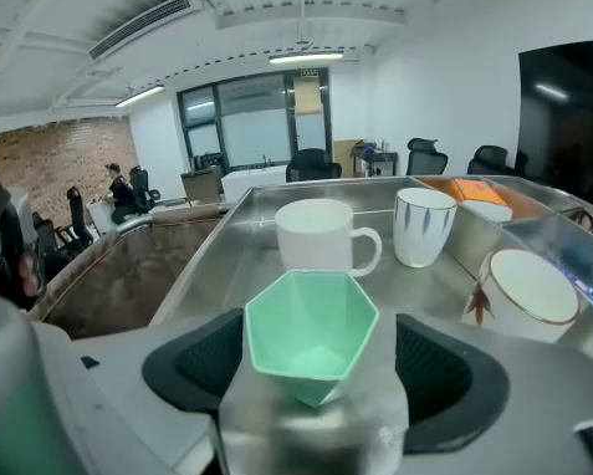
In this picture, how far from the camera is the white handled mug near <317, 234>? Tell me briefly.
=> That's 0.16 m.
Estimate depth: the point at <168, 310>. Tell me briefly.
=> Approximately 0.13 m.
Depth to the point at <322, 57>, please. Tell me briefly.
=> Somewhere near 2.20 m.
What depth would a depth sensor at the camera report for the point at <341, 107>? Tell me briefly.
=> Looks like 3.18 m.
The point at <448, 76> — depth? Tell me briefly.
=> Close to 1.10 m.
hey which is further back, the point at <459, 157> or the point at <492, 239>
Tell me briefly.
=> The point at <459, 157> sits farther back.
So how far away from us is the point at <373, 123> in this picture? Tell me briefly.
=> Estimated at 3.09 m.
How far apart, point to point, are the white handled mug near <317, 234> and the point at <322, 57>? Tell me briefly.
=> Somewhere around 3.49 m.
